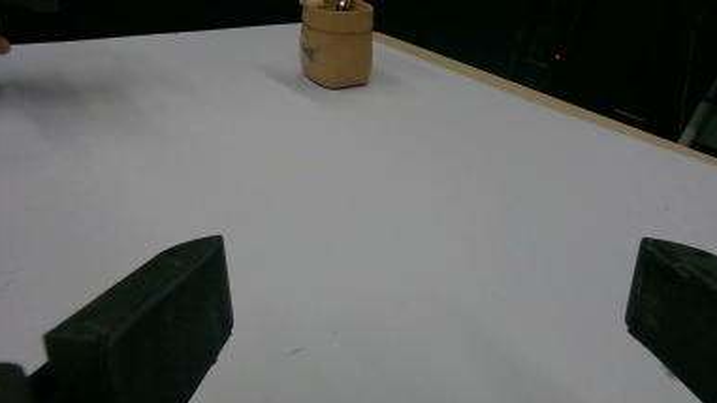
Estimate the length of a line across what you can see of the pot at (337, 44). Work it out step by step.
Real size ≈ 7.6 cm
Edges: (300, 45), (371, 45)
Size in the image = 371 - 300 = 71 px
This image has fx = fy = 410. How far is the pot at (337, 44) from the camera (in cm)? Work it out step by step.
Distance = focal length * real size / size in the image = 410 * 7.6 / 71 = 43.9 cm
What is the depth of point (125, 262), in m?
0.210
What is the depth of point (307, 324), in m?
0.190
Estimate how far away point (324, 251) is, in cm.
23.1
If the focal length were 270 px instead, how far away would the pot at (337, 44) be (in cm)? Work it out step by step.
Distance = focal length * real size / size in the image = 270 * 7.6 / 71 = 28.9 cm
